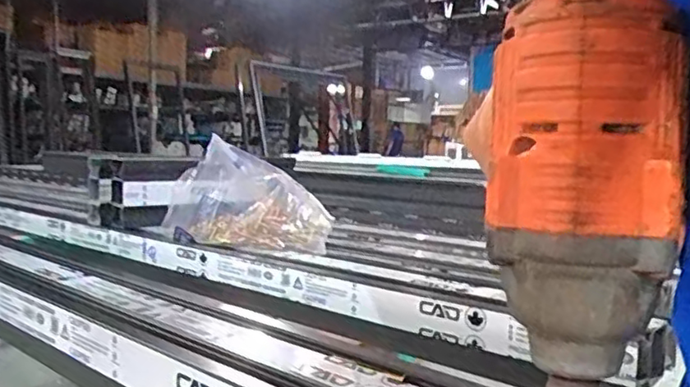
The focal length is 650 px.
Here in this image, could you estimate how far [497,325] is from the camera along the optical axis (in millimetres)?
467

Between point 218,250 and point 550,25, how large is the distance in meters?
0.56

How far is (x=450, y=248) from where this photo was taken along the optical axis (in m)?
0.75

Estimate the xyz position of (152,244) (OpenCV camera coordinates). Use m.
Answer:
(-0.234, 0.062, 0.784)

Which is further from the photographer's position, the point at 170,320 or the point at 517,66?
the point at 170,320

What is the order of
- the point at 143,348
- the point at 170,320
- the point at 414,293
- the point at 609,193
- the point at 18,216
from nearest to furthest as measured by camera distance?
the point at 609,193 → the point at 143,348 → the point at 170,320 → the point at 414,293 → the point at 18,216

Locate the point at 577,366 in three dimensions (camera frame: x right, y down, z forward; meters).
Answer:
(0.075, 0.056, 0.208)

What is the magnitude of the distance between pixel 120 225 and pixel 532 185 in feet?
2.51

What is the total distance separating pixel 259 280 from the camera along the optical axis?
64.0 cm

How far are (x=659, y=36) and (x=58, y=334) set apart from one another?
16.63 inches

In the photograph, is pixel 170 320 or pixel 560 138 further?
pixel 170 320

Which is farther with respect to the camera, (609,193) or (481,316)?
(481,316)

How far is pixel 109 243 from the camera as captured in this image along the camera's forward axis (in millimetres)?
855

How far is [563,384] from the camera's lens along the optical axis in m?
0.22

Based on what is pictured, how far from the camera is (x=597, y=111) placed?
19.2 centimetres

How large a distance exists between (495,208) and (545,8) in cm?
6.5

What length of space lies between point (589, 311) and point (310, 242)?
538mm

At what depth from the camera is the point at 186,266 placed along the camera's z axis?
72.4 centimetres

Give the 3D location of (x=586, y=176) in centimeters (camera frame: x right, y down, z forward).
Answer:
(7.1, -0.5, 19.1)

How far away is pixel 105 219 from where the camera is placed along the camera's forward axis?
0.87 metres

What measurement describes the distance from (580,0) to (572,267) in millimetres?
81

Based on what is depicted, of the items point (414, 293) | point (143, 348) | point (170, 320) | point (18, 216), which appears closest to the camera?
point (143, 348)

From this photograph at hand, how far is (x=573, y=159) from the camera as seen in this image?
0.633 ft
